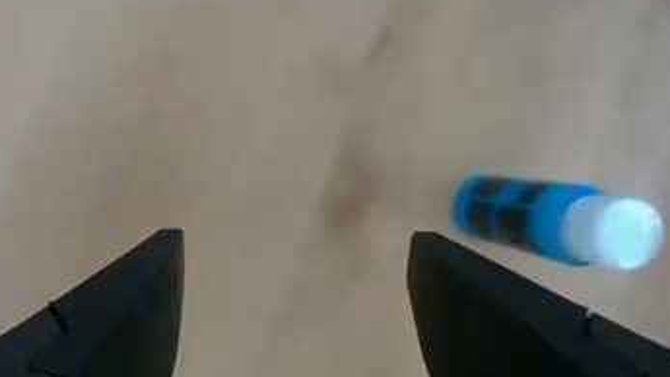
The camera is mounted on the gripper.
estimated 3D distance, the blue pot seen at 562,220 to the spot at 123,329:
0.229 meters.
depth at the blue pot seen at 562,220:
0.267 meters.
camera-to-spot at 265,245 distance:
0.310 meters.
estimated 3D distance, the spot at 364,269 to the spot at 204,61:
0.131 meters.
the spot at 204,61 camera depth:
0.293 meters.
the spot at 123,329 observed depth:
0.068 meters.
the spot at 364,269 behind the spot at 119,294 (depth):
0.252 meters.
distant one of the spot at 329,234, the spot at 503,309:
The spot at 329,234.
